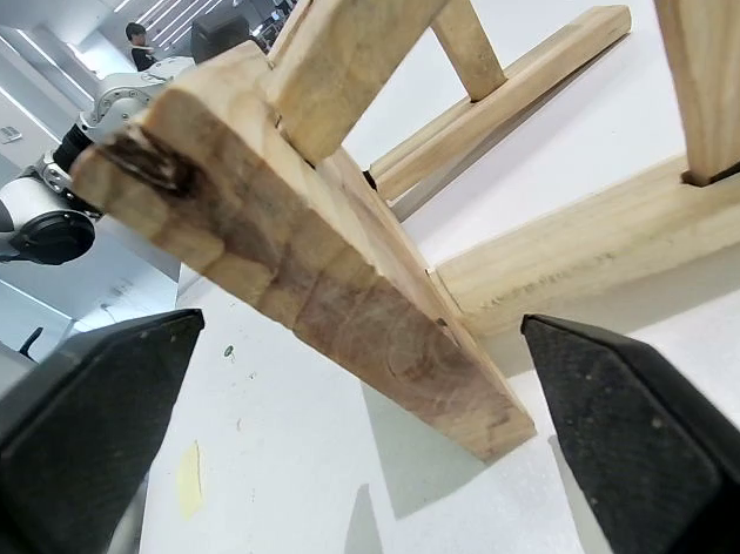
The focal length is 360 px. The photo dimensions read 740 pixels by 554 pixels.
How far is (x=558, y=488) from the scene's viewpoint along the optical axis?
0.347 ft

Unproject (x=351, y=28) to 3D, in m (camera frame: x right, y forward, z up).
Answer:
(-0.004, 0.077, 0.051)

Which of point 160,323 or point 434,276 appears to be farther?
point 434,276

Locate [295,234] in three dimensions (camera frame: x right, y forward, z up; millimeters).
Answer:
(-14, 68, 8)

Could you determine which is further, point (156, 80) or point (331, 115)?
point (156, 80)

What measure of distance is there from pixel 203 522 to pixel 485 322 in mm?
173

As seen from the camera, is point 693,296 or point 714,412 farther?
point 693,296

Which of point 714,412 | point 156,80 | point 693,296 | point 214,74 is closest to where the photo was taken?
point 714,412

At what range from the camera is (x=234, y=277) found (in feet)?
0.23

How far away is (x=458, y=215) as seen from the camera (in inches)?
8.91

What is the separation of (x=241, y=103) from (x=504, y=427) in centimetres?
11.6

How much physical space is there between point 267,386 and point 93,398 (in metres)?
0.17

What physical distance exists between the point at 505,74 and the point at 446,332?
252 millimetres

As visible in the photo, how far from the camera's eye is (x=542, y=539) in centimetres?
9.9

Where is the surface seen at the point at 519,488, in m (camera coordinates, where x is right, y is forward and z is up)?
(0.048, 0.111, -0.068)

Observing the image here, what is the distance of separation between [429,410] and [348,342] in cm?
3.3

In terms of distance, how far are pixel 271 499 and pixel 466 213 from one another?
7.43 inches

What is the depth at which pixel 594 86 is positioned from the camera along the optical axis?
23.7 cm

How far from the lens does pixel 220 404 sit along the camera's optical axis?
0.765 ft

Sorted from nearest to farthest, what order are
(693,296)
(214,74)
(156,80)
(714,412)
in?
1. (714,412)
2. (214,74)
3. (693,296)
4. (156,80)

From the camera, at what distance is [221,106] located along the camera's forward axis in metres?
0.06

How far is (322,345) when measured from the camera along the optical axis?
82 mm

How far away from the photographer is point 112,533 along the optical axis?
0.06 m
